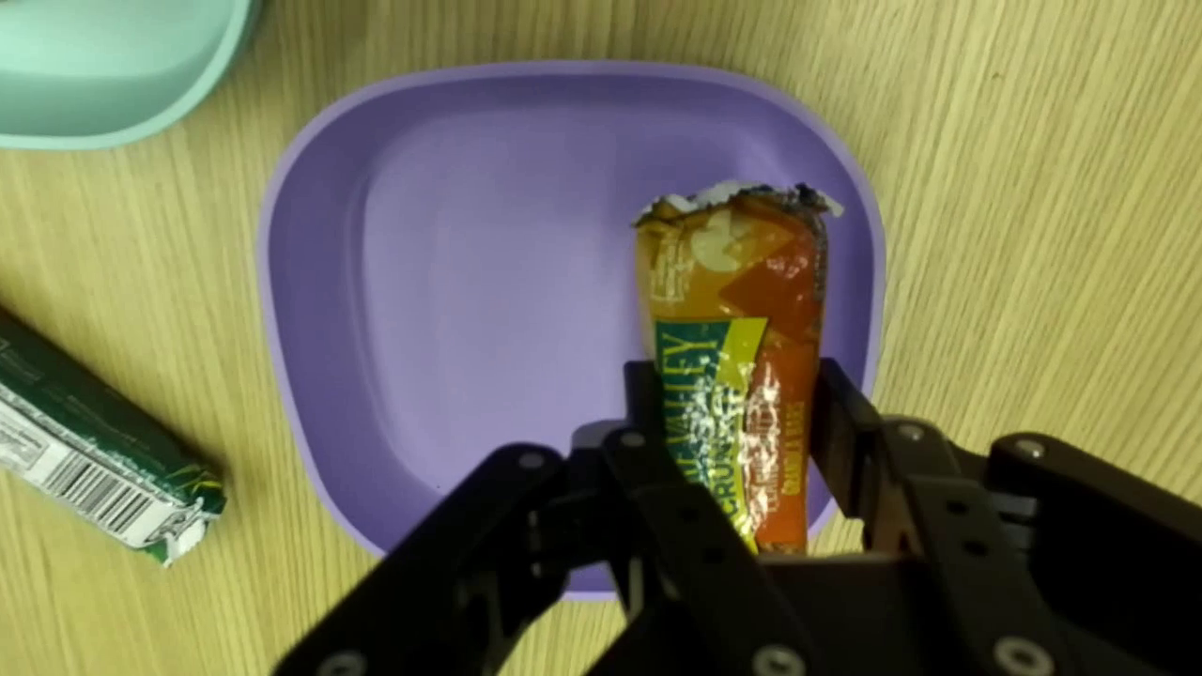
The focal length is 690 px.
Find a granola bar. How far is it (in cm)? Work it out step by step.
Pixel: (728, 268)
Opposite edges: (652, 355), (816, 372)
Size in pixels = sqrt((816 - 652)^2 + (372 - 355)^2) = 165 px
True size ≈ 3.8 cm
Depth = focal length * true size / size in pixels = 690 * 3.8 / 165 = 15.9 cm
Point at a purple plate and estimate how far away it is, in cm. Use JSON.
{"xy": [487, 271], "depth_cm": 23.7}
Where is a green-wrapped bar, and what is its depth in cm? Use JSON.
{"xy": [99, 437], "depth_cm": 24.9}
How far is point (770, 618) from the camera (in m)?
0.077
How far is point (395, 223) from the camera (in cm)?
23.1
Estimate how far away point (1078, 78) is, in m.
0.203
